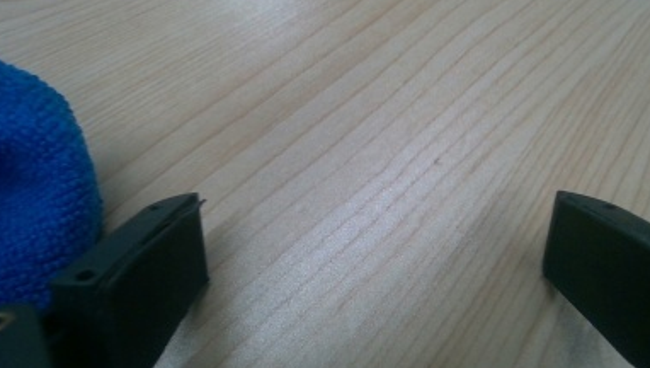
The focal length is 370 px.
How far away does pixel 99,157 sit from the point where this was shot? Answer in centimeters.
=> around 11.6 centimeters
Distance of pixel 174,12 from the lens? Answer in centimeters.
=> around 14.5 centimeters
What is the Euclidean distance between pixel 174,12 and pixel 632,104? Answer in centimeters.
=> around 17.1 centimeters
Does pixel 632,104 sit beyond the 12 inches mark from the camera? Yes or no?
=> no
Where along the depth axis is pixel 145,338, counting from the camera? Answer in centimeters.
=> around 6.5 centimeters
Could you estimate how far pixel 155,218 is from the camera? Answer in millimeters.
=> around 73 millimeters
